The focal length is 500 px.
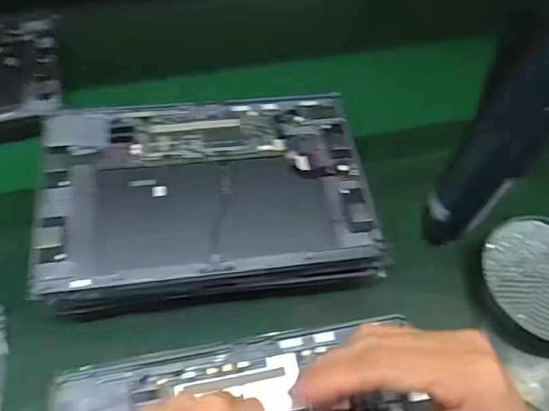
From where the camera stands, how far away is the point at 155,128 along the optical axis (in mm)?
421

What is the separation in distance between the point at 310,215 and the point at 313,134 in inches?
3.15

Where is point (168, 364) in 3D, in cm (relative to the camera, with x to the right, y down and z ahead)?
(-7.5, 11.2, 35.1)

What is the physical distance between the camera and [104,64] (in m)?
0.697

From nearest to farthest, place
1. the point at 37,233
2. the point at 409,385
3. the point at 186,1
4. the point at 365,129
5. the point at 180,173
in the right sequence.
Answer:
the point at 409,385 → the point at 37,233 → the point at 180,173 → the point at 365,129 → the point at 186,1

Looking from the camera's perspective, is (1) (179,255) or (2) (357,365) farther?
(1) (179,255)

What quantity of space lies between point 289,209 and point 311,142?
69 millimetres

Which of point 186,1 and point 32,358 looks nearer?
point 32,358

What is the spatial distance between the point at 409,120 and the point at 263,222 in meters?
0.273

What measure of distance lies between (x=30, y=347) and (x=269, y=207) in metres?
0.211

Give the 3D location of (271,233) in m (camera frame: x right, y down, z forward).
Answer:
(-0.002, 0.022, 0.384)

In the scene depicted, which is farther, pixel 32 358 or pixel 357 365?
pixel 32 358

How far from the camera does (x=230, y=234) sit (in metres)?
0.381

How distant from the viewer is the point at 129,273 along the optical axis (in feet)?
1.165

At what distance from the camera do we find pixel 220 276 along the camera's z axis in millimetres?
363

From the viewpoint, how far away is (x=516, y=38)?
20.7 centimetres

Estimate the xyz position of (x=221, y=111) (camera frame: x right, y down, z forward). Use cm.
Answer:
(-4.7, -8.3, 44.0)

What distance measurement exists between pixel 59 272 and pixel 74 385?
7.7 centimetres

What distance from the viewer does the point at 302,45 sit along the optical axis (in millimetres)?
670

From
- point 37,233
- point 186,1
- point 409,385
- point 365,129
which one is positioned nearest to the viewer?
point 409,385

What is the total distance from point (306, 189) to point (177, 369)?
0.169 metres

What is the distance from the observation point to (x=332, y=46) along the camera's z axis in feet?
2.140

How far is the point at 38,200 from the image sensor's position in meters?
0.378
